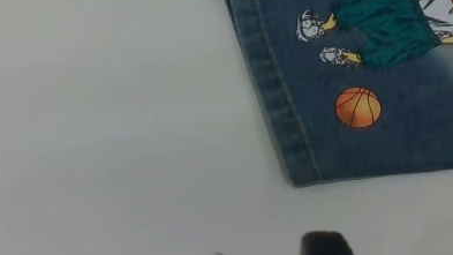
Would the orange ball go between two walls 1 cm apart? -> nope
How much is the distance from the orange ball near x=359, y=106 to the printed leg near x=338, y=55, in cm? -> around 3.6 cm
